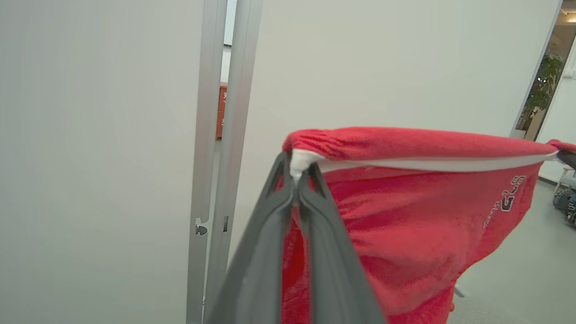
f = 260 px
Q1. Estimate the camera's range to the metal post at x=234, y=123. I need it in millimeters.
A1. Approximately 397 millimeters.

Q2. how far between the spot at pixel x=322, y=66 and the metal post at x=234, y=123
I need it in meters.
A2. 0.174 meters

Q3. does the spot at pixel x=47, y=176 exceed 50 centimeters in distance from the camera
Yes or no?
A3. No.

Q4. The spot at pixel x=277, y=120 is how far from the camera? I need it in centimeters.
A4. Depth: 42.5 centimeters.

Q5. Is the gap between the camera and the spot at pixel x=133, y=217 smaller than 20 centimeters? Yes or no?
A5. No.

